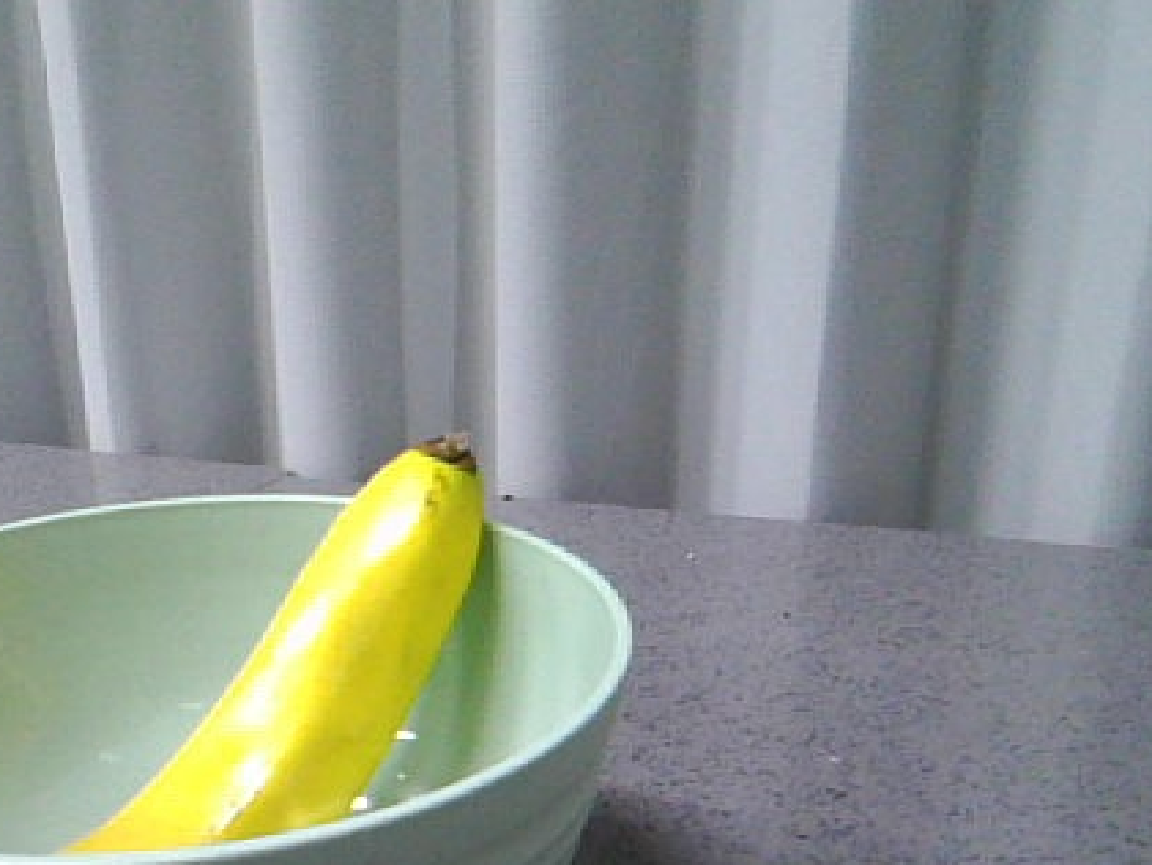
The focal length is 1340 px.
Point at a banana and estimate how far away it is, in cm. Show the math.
Position in the image: (318, 672)
Edges: (260, 641), (390, 746)
Size in the image = √((390 - 260)² + (746 - 641)²) = 167 px
True size ≈ 4.3 cm
Distance = focal length · true size / size in the image = 1340 · 4.3 / 167 = 34.5 cm
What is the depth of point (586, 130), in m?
0.645
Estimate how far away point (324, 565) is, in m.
0.346
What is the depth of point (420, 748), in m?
0.364
